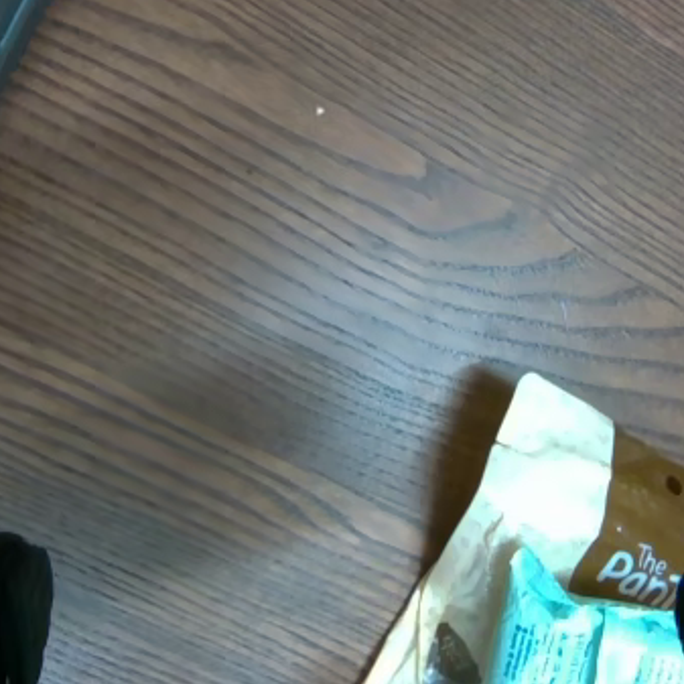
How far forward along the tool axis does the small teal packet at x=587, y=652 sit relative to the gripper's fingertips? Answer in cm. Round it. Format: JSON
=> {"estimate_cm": 8}
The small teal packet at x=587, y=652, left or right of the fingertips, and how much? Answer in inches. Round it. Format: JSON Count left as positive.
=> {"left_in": -3}
